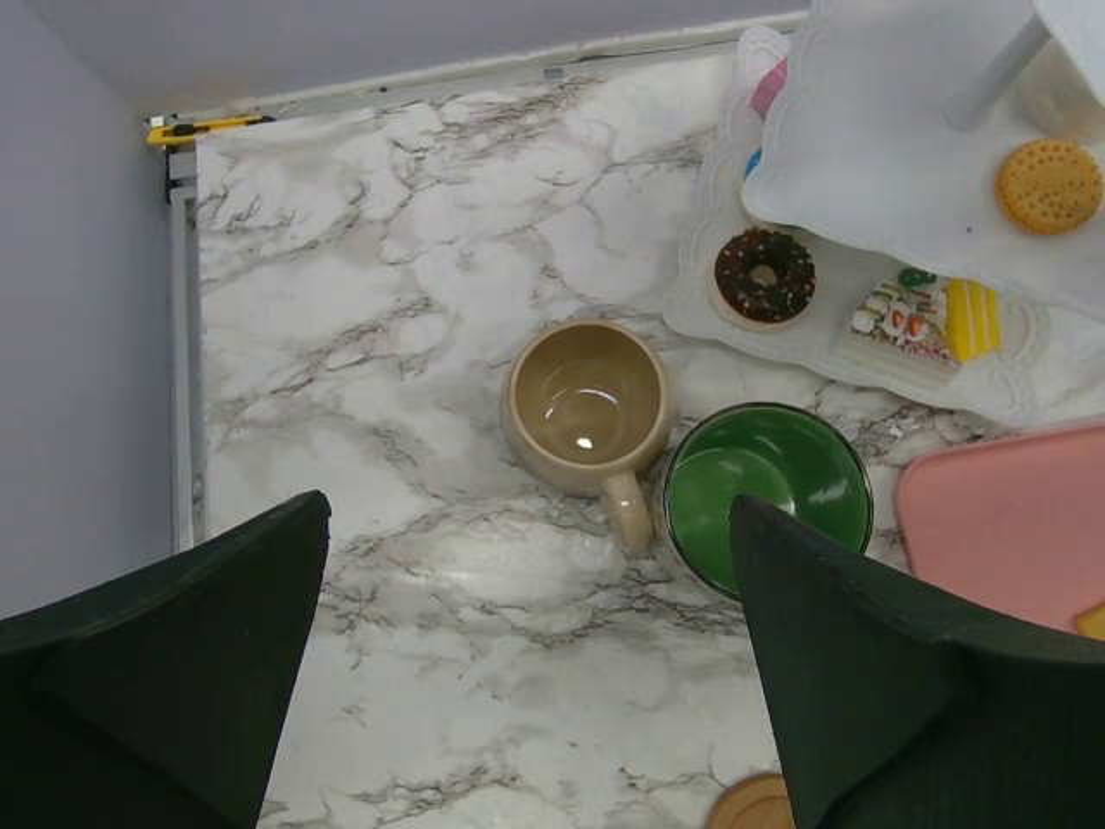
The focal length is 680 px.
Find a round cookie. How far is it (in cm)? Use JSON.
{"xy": [1050, 185], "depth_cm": 33.1}
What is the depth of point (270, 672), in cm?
11.9
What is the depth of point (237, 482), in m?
0.451
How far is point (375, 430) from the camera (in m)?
0.456
